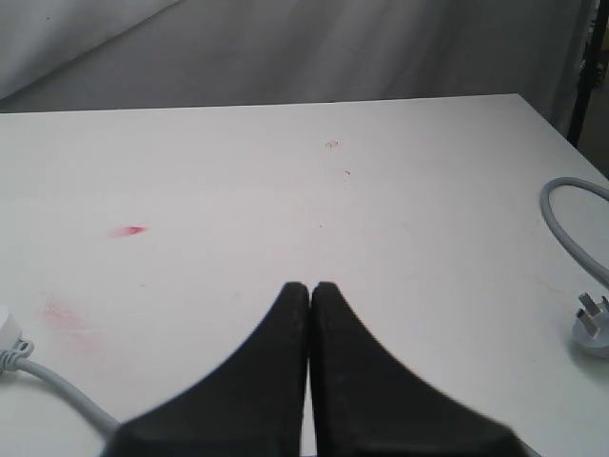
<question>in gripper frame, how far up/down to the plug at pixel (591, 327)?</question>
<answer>Go 0.097 meters down.</answer>
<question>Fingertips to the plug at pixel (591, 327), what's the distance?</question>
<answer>Distance is 0.247 meters.</answer>
